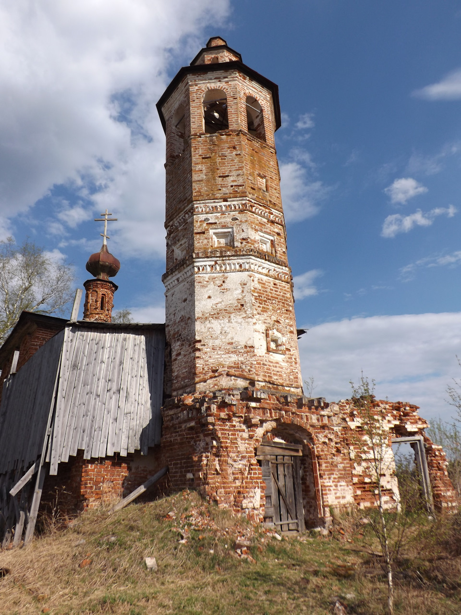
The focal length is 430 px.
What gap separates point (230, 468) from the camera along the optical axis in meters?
7.74

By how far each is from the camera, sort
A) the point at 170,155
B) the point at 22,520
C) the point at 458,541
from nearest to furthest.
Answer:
the point at 458,541, the point at 22,520, the point at 170,155

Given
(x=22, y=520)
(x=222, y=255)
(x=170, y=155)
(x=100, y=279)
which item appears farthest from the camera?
(x=100, y=279)

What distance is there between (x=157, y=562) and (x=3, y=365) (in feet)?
44.4

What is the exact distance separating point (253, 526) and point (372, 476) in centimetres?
355

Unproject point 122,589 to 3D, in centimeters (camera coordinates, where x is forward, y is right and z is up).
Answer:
(546, -138, -360)

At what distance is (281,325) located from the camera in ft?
33.3

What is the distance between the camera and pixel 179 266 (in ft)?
35.4

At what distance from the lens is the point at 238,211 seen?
10.9 meters

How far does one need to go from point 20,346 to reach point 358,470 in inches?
474

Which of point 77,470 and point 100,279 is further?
point 100,279

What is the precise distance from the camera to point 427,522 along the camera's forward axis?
793 centimetres

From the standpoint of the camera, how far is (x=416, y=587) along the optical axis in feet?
18.6

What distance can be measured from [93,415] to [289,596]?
5.32 metres

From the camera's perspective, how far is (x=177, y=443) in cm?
860

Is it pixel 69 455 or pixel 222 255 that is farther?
pixel 222 255

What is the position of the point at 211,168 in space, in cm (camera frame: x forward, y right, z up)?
(1145, -52, 372)

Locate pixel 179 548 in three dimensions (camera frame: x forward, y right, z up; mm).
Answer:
(6520, -771, -3674)

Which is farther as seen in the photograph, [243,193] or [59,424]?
[243,193]

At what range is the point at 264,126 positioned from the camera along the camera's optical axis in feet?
42.5

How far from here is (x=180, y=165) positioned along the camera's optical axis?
1218 centimetres

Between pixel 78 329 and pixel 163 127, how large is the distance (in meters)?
7.88

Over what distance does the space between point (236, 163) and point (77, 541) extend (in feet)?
30.4
